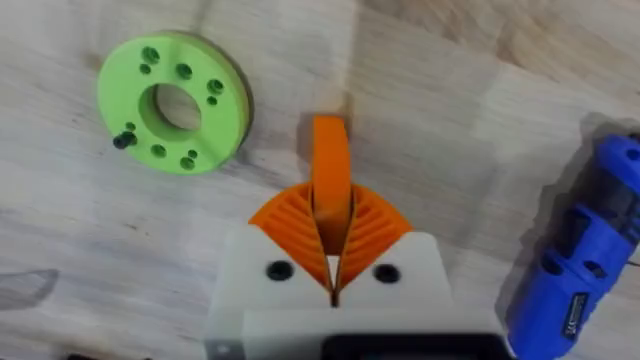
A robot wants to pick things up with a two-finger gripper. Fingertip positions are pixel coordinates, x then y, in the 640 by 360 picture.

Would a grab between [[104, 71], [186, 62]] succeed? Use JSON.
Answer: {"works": false, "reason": "finger_hits_object"}

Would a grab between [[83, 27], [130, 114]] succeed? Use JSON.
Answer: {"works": false, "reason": "finger_hits_object"}

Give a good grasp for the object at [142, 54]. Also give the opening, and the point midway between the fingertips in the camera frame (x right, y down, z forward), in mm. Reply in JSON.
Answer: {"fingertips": [[109, 31], [178, 100]], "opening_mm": 53, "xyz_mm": [-110, -66, 223]}

